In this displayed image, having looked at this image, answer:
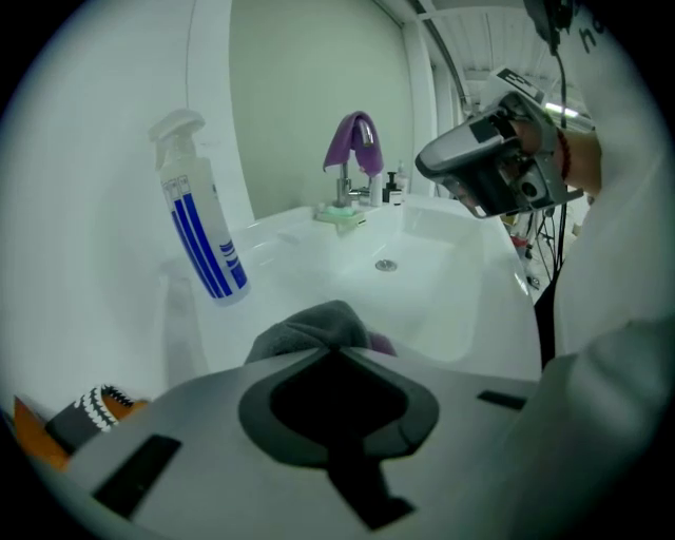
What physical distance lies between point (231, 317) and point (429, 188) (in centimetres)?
175.8

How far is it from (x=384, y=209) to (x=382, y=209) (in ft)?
0.05

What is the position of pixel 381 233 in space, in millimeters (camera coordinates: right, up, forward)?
(162, 132, 553)

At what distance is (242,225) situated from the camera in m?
0.34

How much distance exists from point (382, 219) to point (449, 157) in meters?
0.46

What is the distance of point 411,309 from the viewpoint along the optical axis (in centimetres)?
32.1

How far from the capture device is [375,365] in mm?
80

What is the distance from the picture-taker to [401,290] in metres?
0.38

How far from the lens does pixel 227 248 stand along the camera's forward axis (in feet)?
0.57

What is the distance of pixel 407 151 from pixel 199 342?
1.72 meters

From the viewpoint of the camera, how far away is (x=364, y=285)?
0.40 meters

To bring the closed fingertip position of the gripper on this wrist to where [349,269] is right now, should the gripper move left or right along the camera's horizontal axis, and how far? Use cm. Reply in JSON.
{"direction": "right", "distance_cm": 3.1}

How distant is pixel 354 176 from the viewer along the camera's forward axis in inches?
31.36

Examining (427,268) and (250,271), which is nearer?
(250,271)

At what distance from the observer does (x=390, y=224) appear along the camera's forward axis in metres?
0.59

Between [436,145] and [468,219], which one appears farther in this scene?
[468,219]

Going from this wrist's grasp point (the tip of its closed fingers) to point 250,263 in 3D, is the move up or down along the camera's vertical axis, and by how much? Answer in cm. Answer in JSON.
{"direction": "up", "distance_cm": 6.7}

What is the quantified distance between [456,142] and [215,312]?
315 millimetres

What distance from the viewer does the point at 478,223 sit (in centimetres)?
44.8

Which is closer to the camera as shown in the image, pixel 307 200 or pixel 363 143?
pixel 363 143

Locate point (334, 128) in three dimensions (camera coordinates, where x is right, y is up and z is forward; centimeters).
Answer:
(-0.5, 65.5, 59.0)

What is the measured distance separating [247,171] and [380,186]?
44.9cm

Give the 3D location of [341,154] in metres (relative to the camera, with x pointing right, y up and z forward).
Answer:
(0.012, 0.270, 0.323)

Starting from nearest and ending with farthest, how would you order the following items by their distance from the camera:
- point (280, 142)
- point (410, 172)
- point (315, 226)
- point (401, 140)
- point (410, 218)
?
point (315, 226)
point (280, 142)
point (410, 218)
point (401, 140)
point (410, 172)

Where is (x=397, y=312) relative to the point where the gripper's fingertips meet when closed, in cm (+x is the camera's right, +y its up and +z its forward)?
(12.2, -3.7, 21.0)

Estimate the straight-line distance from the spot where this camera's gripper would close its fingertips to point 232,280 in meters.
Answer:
0.17

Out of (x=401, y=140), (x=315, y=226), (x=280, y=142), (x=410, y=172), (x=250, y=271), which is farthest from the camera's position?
(x=410, y=172)
